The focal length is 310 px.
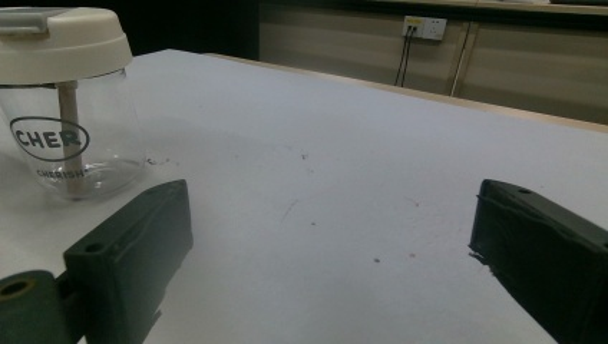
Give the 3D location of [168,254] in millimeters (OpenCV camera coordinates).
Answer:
(-32, 19, 73)

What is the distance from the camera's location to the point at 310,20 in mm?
1525

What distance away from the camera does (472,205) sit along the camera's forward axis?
226mm

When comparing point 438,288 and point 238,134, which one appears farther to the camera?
point 238,134

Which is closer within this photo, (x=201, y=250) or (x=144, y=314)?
(x=144, y=314)

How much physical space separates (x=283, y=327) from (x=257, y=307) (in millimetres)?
16

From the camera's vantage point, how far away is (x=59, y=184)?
8.18 inches

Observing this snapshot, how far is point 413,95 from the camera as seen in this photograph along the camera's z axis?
1.615 feet

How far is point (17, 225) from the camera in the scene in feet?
0.630

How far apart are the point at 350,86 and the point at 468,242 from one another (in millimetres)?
314

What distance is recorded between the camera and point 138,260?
0.061 m

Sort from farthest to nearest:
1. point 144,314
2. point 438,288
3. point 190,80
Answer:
point 190,80
point 438,288
point 144,314

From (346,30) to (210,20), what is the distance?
64.6 centimetres

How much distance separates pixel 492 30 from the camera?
4.115ft

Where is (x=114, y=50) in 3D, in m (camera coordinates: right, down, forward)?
(-0.116, -0.074, 0.190)

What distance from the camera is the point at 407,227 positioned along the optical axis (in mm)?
203

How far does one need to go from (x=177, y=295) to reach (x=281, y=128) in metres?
0.207

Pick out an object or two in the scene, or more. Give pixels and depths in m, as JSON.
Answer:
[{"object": "jar", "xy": [68, 122], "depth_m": 0.188}]
